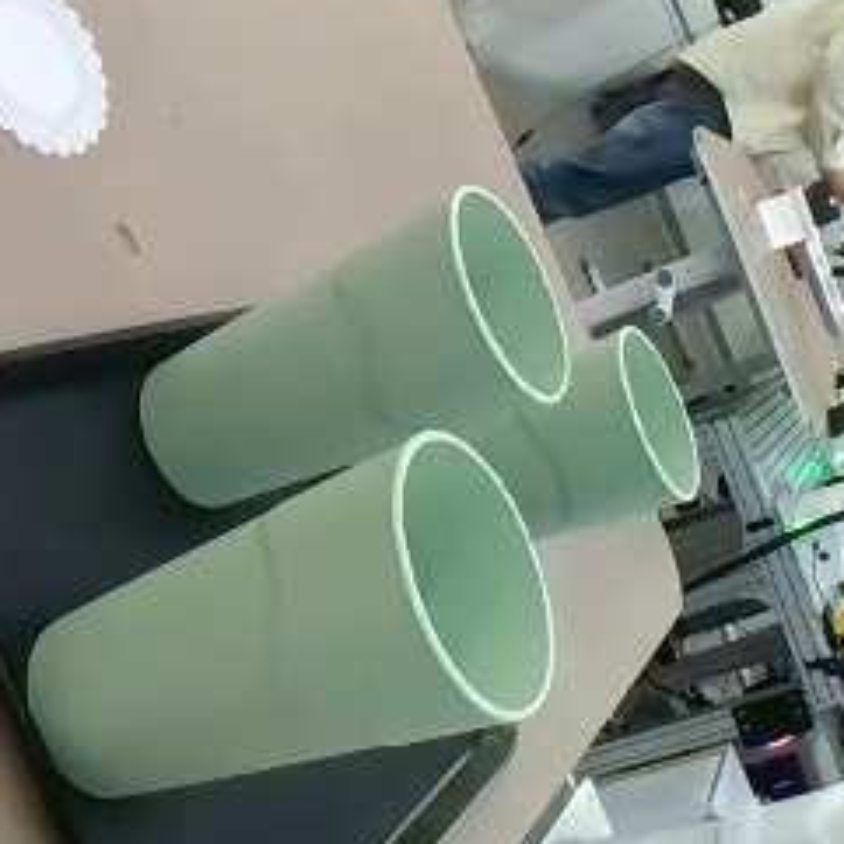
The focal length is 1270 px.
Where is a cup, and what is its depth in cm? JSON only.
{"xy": [429, 327], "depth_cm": 41.8}
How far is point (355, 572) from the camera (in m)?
0.325
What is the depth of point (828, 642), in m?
2.314
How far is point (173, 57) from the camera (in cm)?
54.6
